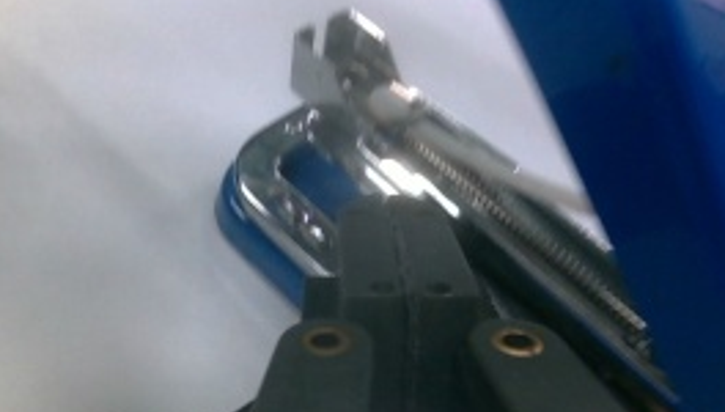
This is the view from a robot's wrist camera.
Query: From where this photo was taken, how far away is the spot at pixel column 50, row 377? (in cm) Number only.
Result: 11.2
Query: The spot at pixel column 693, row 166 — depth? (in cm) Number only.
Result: 6.9
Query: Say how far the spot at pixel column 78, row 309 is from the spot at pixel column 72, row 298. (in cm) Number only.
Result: 0.3
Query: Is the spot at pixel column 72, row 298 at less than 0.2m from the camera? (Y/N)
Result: Y
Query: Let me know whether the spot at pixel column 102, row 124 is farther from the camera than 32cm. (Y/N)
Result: N
